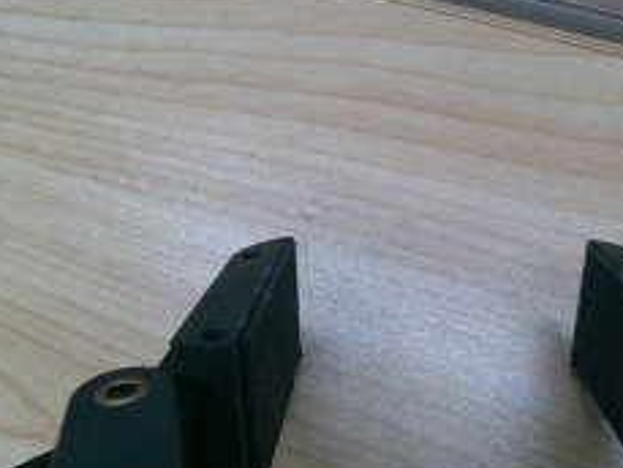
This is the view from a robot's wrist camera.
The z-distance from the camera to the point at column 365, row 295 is 11.8 cm.
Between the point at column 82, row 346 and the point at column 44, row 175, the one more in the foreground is the point at column 82, row 346.
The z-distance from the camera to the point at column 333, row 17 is 16.2 cm.
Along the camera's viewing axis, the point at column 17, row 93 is 15.7 cm out.
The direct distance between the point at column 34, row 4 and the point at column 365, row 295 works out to 12.6 cm.
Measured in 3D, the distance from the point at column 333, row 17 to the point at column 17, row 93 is 8.1 cm.
